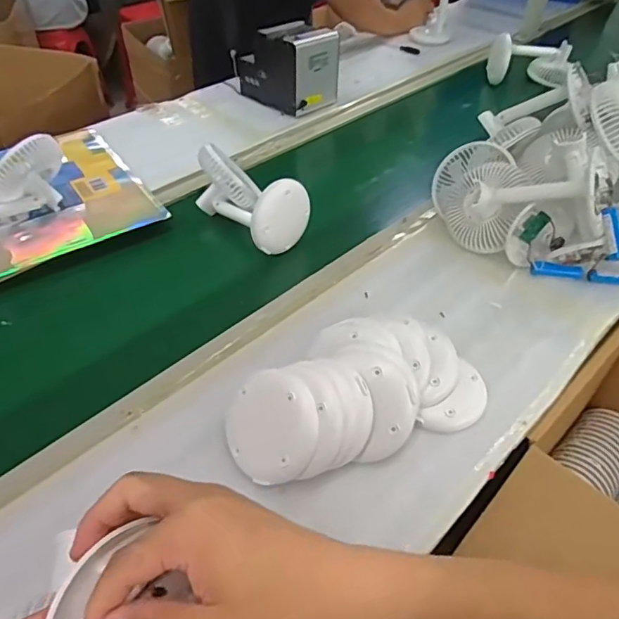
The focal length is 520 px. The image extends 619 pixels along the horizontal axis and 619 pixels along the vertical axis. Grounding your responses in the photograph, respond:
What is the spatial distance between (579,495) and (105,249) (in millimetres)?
726

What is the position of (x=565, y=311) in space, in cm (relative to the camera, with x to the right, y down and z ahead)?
(34.7, 0.2, 70.4)

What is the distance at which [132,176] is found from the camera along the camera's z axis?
920 mm

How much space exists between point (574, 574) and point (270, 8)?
111.8cm

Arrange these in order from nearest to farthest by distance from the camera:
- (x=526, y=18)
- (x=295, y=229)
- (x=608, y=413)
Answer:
(x=295, y=229) < (x=608, y=413) < (x=526, y=18)

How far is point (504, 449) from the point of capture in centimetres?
55.6

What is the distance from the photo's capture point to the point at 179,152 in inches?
39.25

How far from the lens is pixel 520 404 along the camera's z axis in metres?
0.59

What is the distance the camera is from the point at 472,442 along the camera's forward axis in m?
0.56

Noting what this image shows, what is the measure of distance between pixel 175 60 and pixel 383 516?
166.9 cm

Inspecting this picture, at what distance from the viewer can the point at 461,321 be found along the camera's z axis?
677mm

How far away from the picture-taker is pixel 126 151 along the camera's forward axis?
3.234ft

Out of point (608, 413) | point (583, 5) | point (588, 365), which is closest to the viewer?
point (588, 365)

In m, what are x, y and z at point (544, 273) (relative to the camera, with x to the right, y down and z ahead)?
(0.337, -0.051, 0.744)

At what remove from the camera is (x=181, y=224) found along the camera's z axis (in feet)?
2.79

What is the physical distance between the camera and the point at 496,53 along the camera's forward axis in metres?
1.25

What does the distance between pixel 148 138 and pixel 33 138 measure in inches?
10.50

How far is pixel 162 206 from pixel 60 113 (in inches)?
29.94

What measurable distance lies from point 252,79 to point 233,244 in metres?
0.46

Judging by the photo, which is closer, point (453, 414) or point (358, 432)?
point (358, 432)

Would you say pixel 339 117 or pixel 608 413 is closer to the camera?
pixel 608 413

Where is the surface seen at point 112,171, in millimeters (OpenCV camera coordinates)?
(-351, -245, 925)
